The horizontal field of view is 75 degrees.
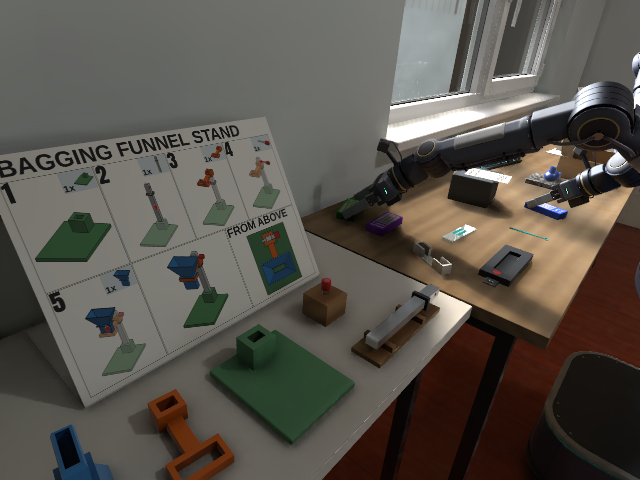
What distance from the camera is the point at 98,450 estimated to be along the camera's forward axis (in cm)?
44.4

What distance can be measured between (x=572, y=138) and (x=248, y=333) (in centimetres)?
63.4

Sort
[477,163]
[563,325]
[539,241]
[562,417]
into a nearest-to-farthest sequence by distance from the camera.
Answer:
[477,163] < [539,241] < [562,417] < [563,325]

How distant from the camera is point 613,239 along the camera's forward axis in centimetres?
280.7

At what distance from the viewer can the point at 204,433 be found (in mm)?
471

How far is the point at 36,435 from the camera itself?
45.5 centimetres

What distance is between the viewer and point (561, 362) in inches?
66.90

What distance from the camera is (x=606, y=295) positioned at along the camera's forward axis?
7.137 feet

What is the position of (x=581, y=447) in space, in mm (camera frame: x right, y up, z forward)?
(663, -526, 1058)

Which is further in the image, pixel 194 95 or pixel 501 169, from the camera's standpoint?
pixel 501 169

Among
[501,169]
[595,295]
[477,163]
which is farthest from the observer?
[595,295]

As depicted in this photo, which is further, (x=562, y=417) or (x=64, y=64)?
(x=562, y=417)

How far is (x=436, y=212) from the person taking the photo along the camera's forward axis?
109.2 cm

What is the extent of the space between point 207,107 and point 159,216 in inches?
9.61

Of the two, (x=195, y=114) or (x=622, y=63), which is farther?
(x=622, y=63)

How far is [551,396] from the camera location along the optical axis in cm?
120.3

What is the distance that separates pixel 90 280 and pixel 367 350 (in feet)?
1.230

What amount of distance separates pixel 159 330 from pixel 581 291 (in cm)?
228.7

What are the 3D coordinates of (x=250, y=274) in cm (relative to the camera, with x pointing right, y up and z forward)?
(-11.2, -5.5, 67.0)

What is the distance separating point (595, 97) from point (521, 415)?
1.162 m

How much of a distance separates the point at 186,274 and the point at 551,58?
100.12 inches

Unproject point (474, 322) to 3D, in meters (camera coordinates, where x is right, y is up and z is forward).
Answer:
(0.284, -0.152, 0.767)

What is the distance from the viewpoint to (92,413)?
1.589ft
